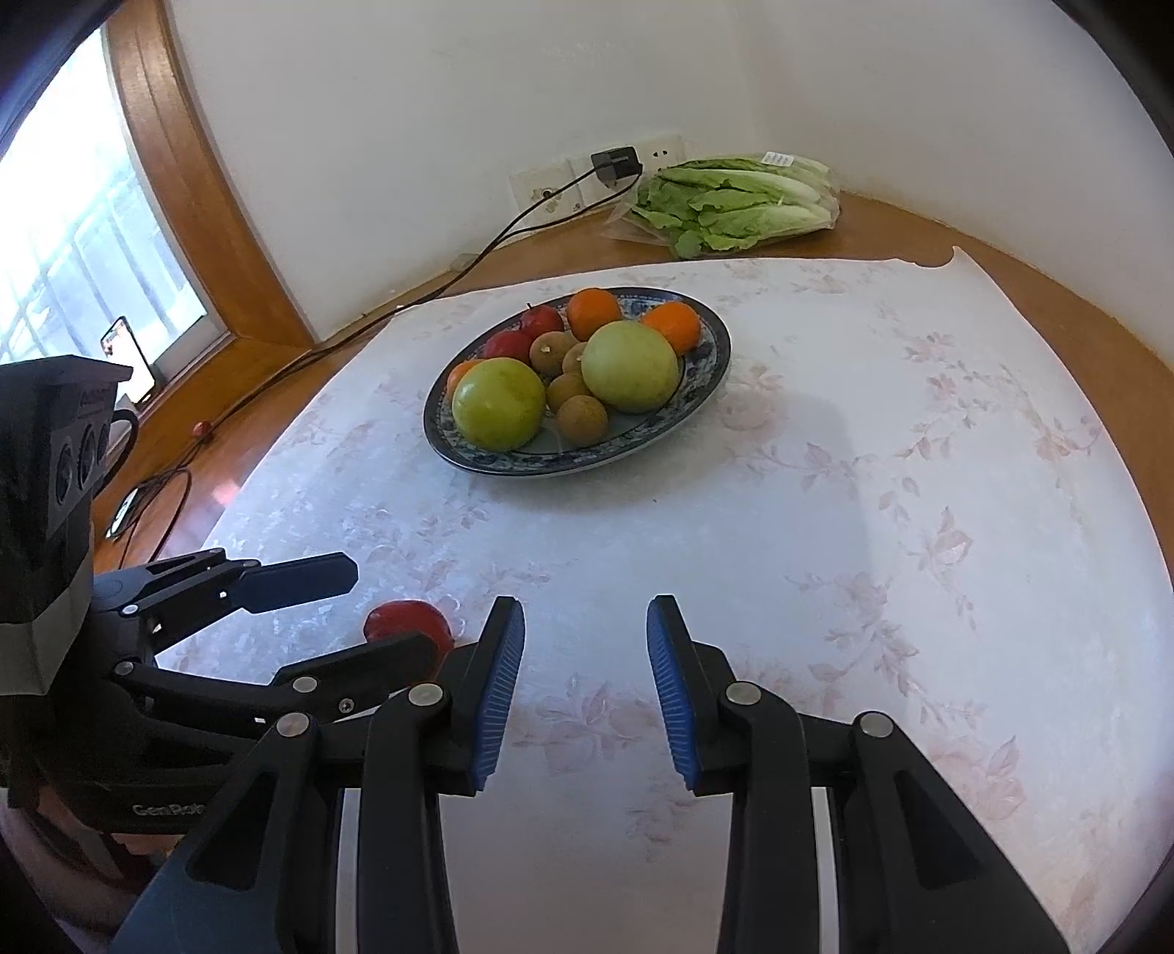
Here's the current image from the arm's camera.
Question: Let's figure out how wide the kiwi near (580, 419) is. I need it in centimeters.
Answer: 2.3 centimeters

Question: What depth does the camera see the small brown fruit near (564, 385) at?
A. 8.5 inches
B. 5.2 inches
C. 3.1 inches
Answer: A

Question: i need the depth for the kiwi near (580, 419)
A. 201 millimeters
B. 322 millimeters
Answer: A

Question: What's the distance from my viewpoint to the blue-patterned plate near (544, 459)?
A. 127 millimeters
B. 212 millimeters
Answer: B

